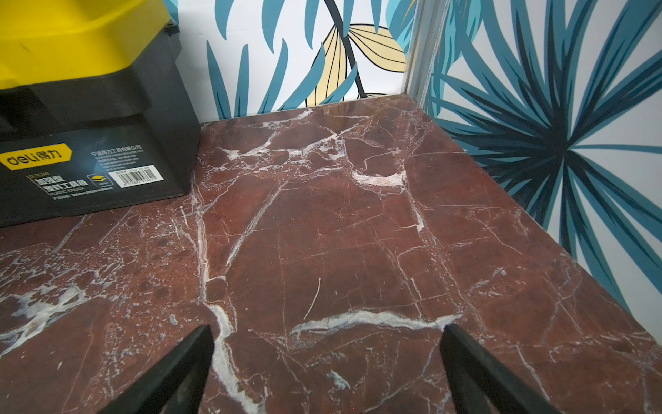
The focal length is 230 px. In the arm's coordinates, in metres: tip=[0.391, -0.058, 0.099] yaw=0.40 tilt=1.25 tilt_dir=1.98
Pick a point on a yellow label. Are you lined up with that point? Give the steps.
Yellow label: at (51, 154)
Where the gripper would land if it went straight down: (329, 383)
Offset right in the picture: about -0.239 m
Offset up in the picture: about 0.136 m
Picture right, in the arm's axes = (cos(yaw), sin(yaw)) = (cos(0.40), sin(0.40)) = (0.921, 0.389)
Picture up, in the arm's axes = (-sin(yaw), cos(yaw)) = (-0.389, 0.921)
Move = offset right * picture right + offset up * picture up = -0.239 * (0.921, 0.389) + 0.136 * (-0.389, 0.921) = (-0.273, 0.032) m
Target = tip + move = (0.391, -0.058) + (-0.273, 0.032) = (0.118, -0.026) m
Length of the move = sqrt((-0.273)^2 + 0.032^2) = 0.275 m
Lined up (within 0.02 m)? 0.275 >= 0.02, so no
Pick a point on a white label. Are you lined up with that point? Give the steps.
White label: at (146, 174)
Where the gripper would land if it went straight down: (329, 383)
Offset right in the picture: about -0.184 m
Offset up in the picture: about 0.153 m
Picture right, in the arm's axes = (cos(yaw), sin(yaw)) = (cos(0.40), sin(0.40)) = (0.921, 0.389)
Picture up, in the arm's axes = (-sin(yaw), cos(yaw)) = (-0.389, 0.921)
Move = offset right * picture right + offset up * picture up = -0.184 * (0.921, 0.389) + 0.153 * (-0.389, 0.921) = (-0.229, 0.069) m
Target = tip + move = (0.391, -0.058) + (-0.229, 0.069) = (0.162, 0.011) m
Length of the move = sqrt((-0.229)^2 + 0.069^2) = 0.239 m
Lined up (within 0.02 m)? 0.239 >= 0.02, so no
